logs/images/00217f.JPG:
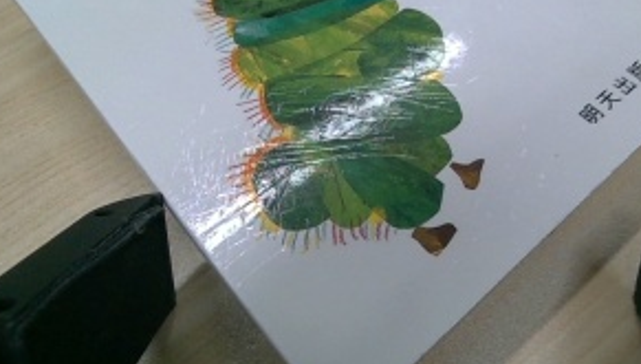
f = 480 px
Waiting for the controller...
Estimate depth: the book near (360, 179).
Approx. 8.3 cm.
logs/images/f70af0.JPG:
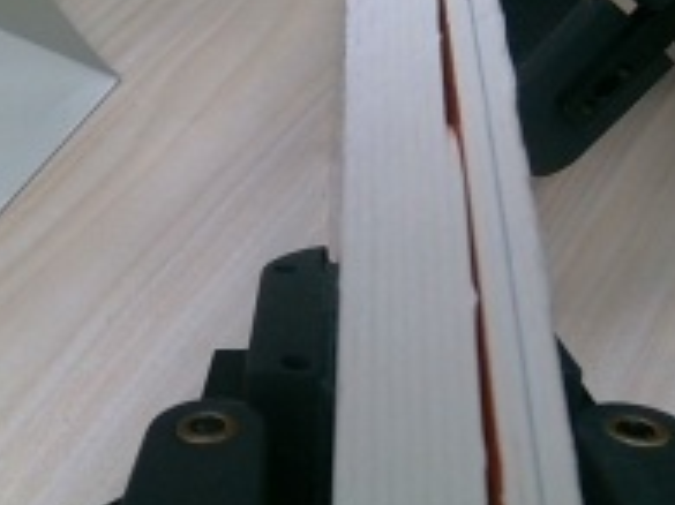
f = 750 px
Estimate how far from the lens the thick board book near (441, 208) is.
Approx. 8.4 cm.
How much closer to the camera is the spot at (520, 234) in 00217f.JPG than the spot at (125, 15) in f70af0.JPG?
18.2 cm.
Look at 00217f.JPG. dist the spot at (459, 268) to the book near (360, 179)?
Approx. 2.2 cm.
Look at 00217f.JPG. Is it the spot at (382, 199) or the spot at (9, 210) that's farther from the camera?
The spot at (9, 210).
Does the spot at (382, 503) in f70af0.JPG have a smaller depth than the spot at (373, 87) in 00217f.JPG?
Yes.
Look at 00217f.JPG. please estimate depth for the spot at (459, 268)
Approx. 7.6 cm.
